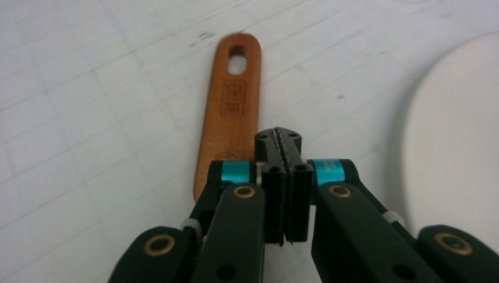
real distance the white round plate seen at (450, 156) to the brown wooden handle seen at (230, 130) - 9.0 cm
